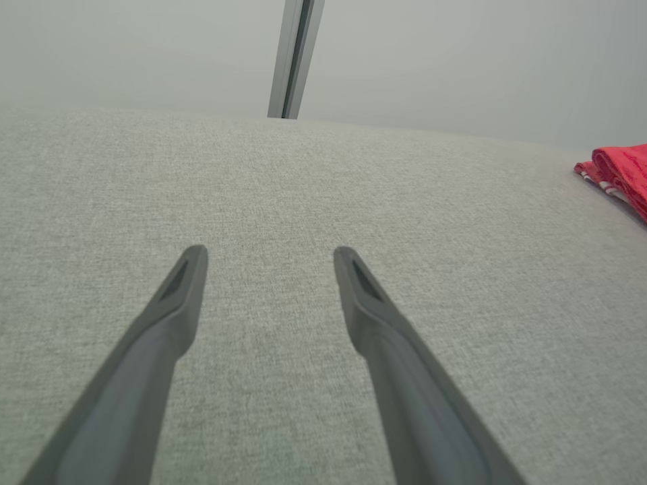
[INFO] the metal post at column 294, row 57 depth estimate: 61 cm
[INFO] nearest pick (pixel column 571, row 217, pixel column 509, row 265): Pixel column 509, row 265
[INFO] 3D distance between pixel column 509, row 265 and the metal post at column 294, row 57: 55 cm
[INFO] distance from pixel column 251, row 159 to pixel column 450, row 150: 23 cm
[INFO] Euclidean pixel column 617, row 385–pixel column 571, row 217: 16 cm
